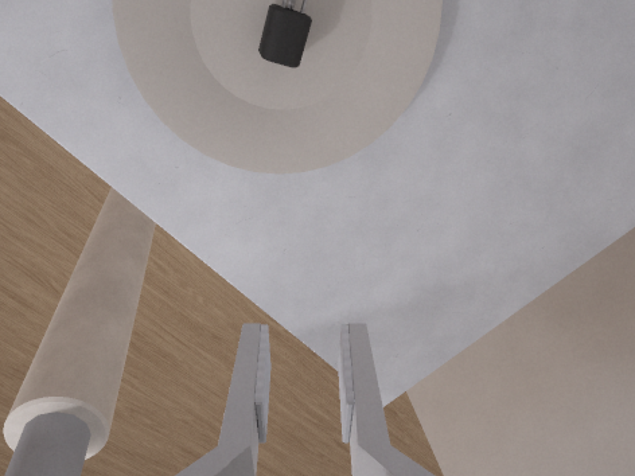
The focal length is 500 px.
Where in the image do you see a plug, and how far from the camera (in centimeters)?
[285, 30], 31.0 centimeters

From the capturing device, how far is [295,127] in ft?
1.23

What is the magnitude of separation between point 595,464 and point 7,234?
4.361 ft

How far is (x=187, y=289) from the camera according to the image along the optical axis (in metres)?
1.45

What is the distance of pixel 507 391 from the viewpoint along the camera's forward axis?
626 mm

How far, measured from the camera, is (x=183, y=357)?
1563mm

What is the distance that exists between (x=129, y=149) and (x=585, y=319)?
1.830 ft

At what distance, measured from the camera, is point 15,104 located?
13.30 inches

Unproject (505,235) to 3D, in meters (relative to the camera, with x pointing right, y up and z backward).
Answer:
(0.177, 0.002, -0.472)

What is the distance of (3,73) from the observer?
1.073 ft

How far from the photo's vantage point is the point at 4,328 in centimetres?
139.9

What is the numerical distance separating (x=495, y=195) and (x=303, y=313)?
20.7 centimetres

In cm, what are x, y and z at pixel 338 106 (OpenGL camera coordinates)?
(1.6, 9.9, -37.2)

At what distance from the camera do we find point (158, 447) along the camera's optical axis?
5.690 feet
